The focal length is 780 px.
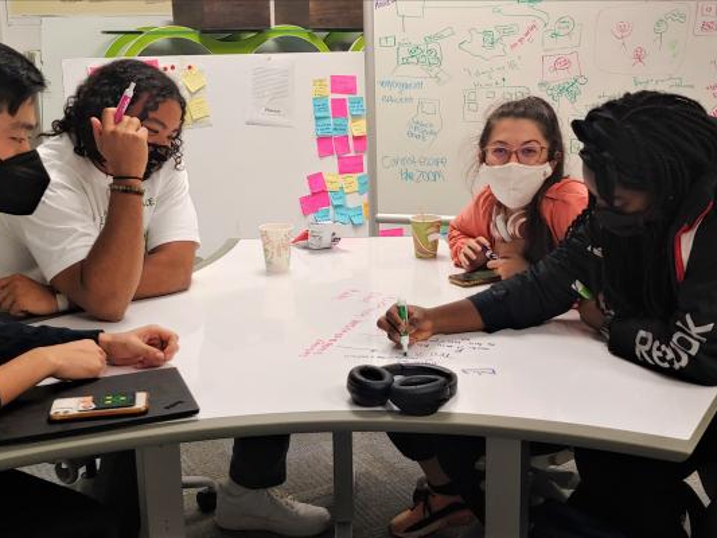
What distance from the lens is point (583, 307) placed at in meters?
1.61

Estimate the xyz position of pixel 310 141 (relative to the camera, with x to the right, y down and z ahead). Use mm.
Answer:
(-227, -595, 3664)

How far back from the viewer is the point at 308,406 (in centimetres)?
126

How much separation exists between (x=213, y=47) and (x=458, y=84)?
1.30m

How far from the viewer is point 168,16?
3687 millimetres

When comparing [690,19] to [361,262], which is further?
[690,19]

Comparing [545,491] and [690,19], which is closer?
[545,491]

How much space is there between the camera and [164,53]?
3549 millimetres

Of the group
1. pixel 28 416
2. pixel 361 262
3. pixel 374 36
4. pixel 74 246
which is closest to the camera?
pixel 28 416

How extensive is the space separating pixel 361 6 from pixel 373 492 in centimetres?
227

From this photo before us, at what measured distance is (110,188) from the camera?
171 cm

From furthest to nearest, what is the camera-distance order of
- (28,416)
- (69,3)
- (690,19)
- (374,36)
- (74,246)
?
(69,3) → (374,36) → (690,19) → (74,246) → (28,416)

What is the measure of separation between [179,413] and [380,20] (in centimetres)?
216

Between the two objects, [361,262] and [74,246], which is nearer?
[74,246]

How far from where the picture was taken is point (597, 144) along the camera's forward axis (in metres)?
1.37

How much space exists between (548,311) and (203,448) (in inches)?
59.0

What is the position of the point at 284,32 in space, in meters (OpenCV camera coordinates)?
(-0.34, -1.09, 3.61)

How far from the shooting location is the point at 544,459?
84.1 inches

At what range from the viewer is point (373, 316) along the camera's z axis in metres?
1.66

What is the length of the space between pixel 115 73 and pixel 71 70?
1778 mm

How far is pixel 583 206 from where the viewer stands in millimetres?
1889

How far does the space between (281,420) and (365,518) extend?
1.16m

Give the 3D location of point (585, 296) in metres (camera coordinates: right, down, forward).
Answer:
(0.46, 0.06, 1.59)
